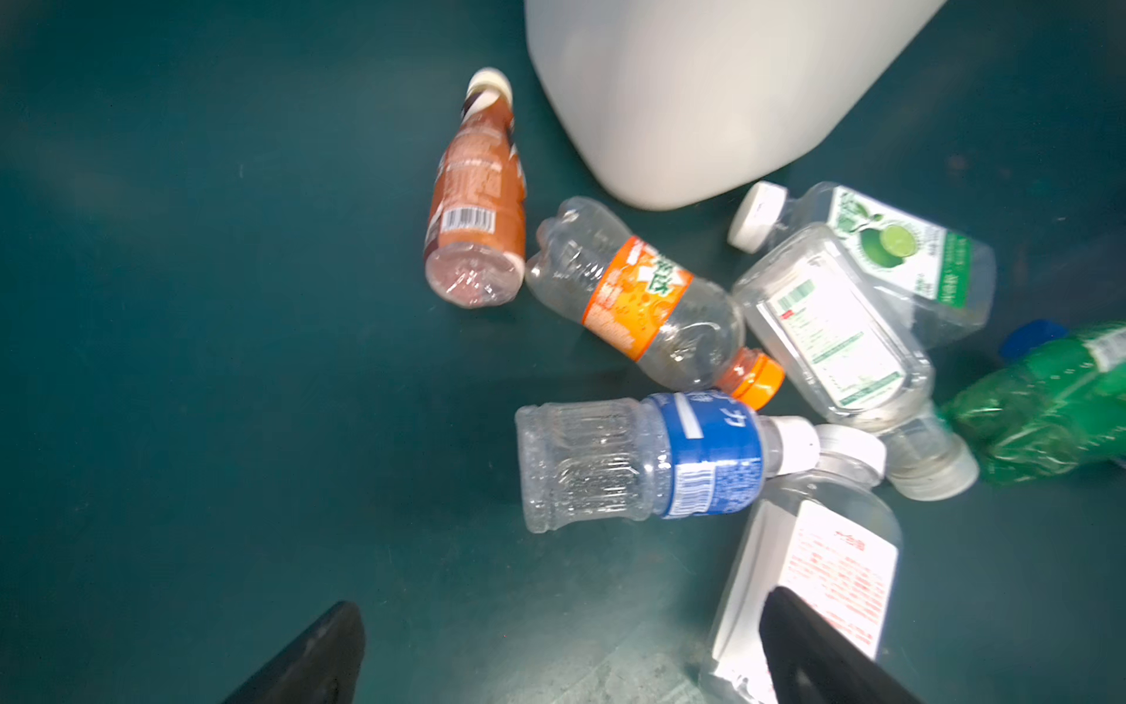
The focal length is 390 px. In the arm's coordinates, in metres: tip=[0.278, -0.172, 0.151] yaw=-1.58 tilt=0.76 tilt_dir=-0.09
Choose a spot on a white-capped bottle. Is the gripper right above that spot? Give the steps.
White-capped bottle: at (858, 365)
Where the gripper would land: (533, 544)
Gap right in the image ≈ 0.170 m
Gap up in the image ≈ 0.086 m
Image right, in the arm's axes = (cos(yaw), sin(yaw)) = (cos(-1.58), sin(-1.58)) = (-0.009, -1.000)
Image up, in the arm's axes = (-sin(yaw), cos(yaw)) = (1.000, -0.009)
Move = gap right · image right + gap up · image up = 0.170 · (-0.009, -1.000) + 0.086 · (1.000, -0.009) = (0.084, -0.171) m
Target = tip + move = (0.278, -0.172) + (0.084, -0.171) = (0.362, -0.343) m
Distance to move = √(0.084² + (-0.171)²) = 0.191 m
Lined up (within 0.02 m)? 0.191 ≥ 0.02, so no
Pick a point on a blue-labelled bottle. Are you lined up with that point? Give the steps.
Blue-labelled bottle: at (670, 456)
Where the gripper would land: (533, 544)
Gap right in the image ≈ 0.062 m
Gap up in the image ≈ 0.041 m
Image right, in the arm's axes = (cos(yaw), sin(yaw)) = (cos(-1.58), sin(-1.58)) = (-0.009, -1.000)
Image up, in the arm's axes = (-sin(yaw), cos(yaw)) = (1.000, -0.009)
Move = gap right · image right + gap up · image up = 0.062 · (-0.009, -1.000) + 0.041 · (1.000, -0.009) = (0.040, -0.062) m
Target = tip + move = (0.278, -0.172) + (0.040, -0.062) = (0.318, -0.234) m
Distance to move = √(0.040² + (-0.062)²) = 0.074 m
Lined up (within 0.02 m)? 0.074 ≥ 0.02, so no
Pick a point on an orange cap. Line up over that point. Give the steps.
Orange cap: at (752, 379)
Where the gripper would land: (533, 544)
Gap right in the image ≈ 0.119 m
Gap up in the image ≈ 0.081 m
Image right, in the arm's axes = (cos(yaw), sin(yaw)) = (cos(-1.58), sin(-1.58)) = (-0.009, -1.000)
Image up, in the arm's axes = (-sin(yaw), cos(yaw)) = (1.000, -0.009)
Move = gap right · image right + gap up · image up = 0.119 · (-0.009, -1.000) + 0.081 · (1.000, -0.009) = (0.080, -0.120) m
Target = tip + move = (0.278, -0.172) + (0.080, -0.120) = (0.358, -0.292) m
Distance to move = √(0.080² + (-0.120)²) = 0.144 m
Lined up before moving (within 0.02 m)? 0.144 ≥ 0.02, so no
